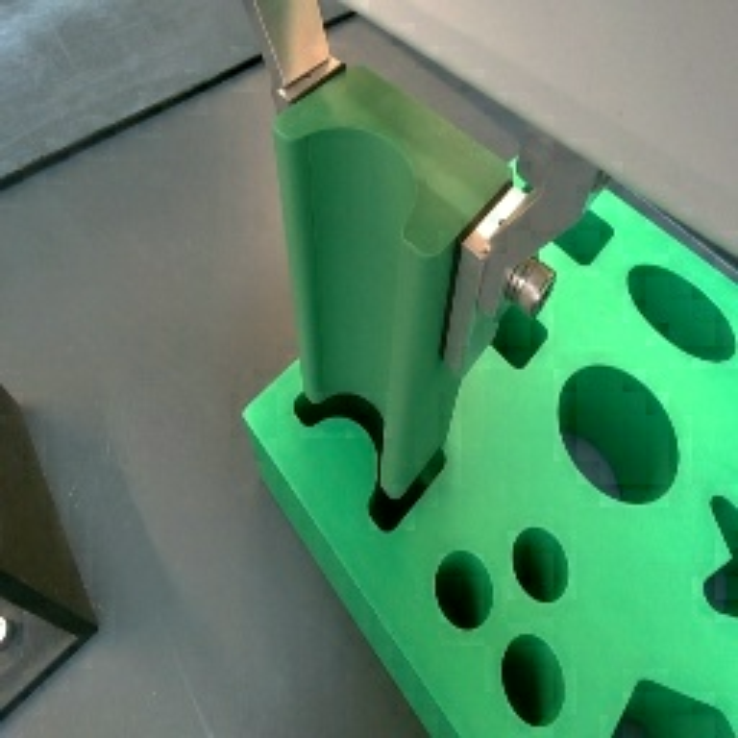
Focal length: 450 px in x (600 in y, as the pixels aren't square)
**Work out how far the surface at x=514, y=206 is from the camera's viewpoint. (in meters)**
0.108 m

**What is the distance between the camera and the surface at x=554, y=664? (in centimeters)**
16.1 cm

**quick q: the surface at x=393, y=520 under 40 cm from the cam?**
Yes

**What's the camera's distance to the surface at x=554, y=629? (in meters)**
0.163 m

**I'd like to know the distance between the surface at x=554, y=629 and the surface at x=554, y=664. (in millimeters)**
9 mm

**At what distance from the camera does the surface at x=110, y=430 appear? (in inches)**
9.8 in

